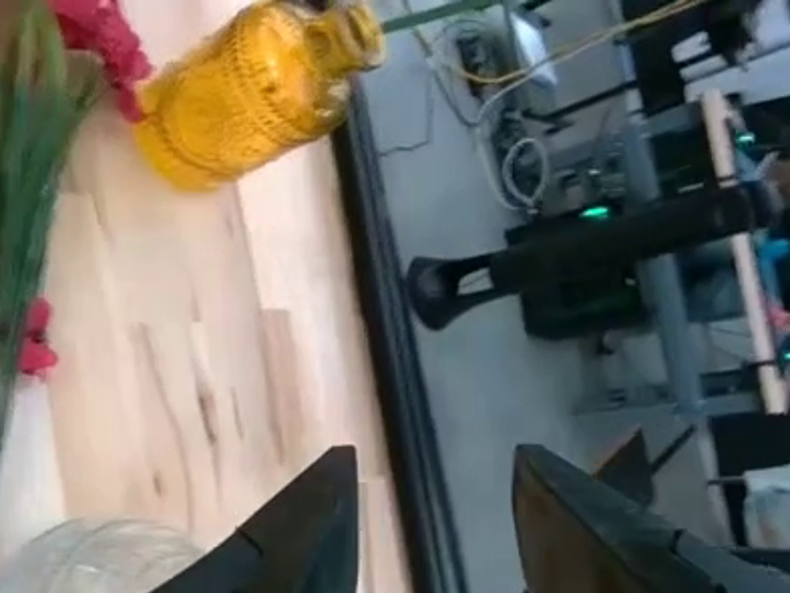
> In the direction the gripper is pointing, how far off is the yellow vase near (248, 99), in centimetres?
21.8 centimetres
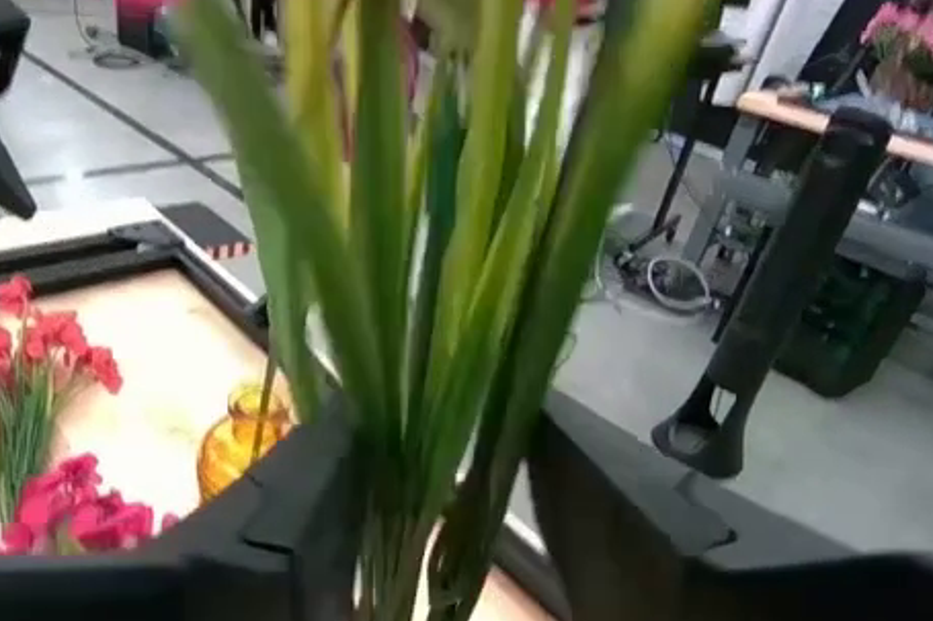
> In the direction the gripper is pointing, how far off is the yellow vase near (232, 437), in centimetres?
22.5 centimetres
